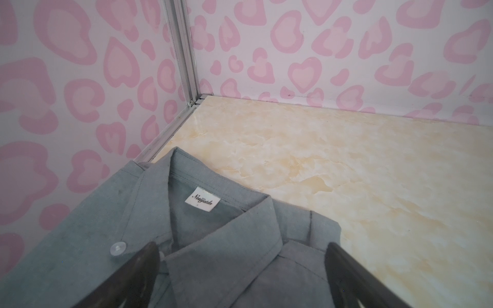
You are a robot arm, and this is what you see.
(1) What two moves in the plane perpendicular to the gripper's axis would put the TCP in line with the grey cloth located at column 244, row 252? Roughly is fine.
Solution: 5 millimeters to the right, 56 millimeters down
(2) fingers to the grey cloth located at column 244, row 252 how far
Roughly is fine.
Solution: 69 millimeters
